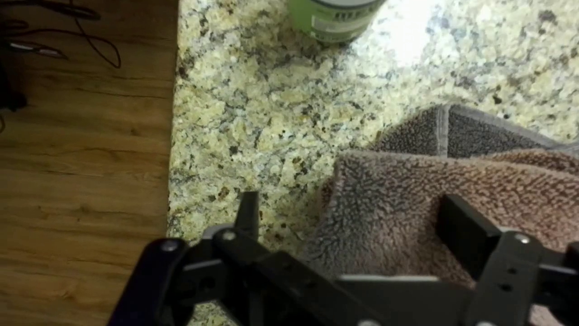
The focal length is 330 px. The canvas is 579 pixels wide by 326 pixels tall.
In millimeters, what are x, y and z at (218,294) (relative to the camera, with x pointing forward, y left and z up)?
(115, 25, -45)

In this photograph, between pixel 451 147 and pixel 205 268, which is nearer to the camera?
pixel 205 268

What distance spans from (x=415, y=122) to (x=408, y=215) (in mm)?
106

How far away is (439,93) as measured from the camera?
254 millimetres

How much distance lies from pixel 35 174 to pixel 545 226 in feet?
4.654

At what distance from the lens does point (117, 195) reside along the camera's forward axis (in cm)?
116.3

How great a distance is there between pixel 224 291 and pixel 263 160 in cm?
15.7

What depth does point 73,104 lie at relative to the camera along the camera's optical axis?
43.80 inches

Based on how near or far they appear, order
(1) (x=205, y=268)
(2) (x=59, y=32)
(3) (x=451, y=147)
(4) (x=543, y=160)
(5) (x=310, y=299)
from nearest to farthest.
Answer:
(5) (x=310, y=299) < (1) (x=205, y=268) < (4) (x=543, y=160) < (3) (x=451, y=147) < (2) (x=59, y=32)

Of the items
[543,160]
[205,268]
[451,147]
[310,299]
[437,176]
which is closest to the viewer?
[310,299]

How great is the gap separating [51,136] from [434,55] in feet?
4.192

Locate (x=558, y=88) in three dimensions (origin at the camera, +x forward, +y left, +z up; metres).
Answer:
(0.250, -0.202, 0.058)

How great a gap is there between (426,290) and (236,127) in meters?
0.199

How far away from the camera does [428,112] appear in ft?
0.794

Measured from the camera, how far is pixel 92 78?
109.6 centimetres

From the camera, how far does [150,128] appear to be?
44.03 inches

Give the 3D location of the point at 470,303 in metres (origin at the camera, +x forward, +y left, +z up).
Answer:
(0.076, -0.041, -0.032)

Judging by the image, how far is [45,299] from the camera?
1235mm

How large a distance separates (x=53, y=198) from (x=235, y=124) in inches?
47.71

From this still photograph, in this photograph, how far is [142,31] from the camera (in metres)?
1.065

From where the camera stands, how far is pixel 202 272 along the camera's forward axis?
0.111 m

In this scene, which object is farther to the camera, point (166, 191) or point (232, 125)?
point (166, 191)

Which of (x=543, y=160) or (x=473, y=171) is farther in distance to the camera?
(x=543, y=160)
